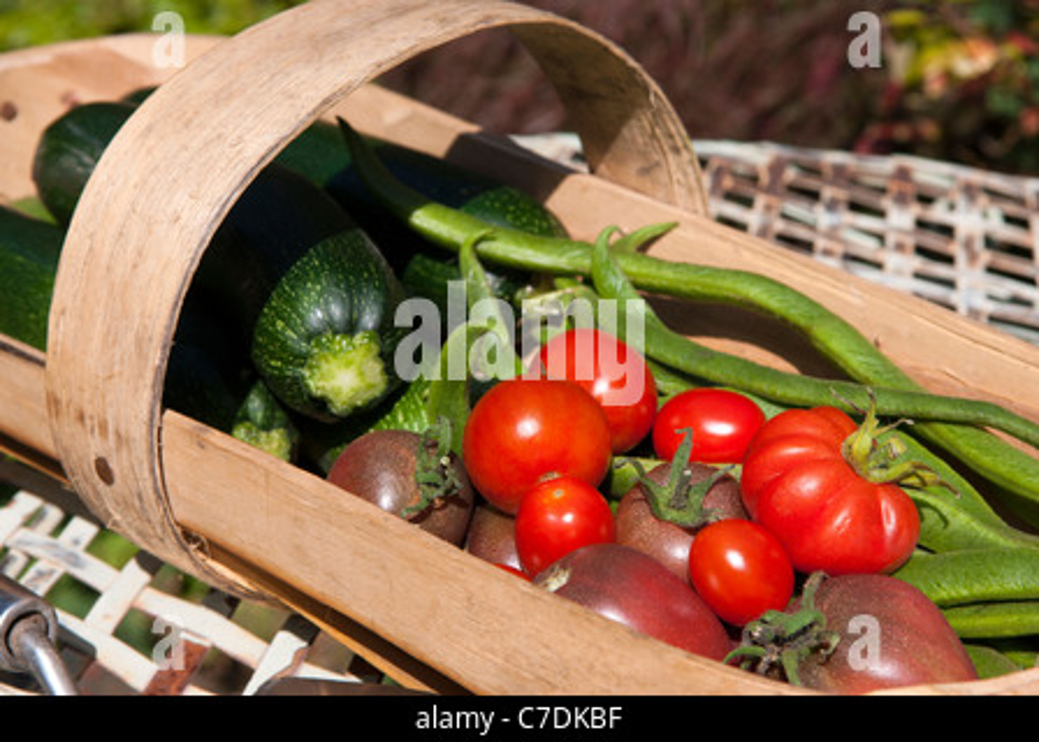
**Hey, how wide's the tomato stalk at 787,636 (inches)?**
1.1 inches

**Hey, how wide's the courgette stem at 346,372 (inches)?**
1.2 inches

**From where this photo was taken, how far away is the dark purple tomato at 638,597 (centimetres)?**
51.4 centimetres

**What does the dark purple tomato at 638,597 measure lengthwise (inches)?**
2.3 inches

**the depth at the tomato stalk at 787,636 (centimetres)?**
49.8 centimetres

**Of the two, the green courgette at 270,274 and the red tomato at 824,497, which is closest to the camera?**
the red tomato

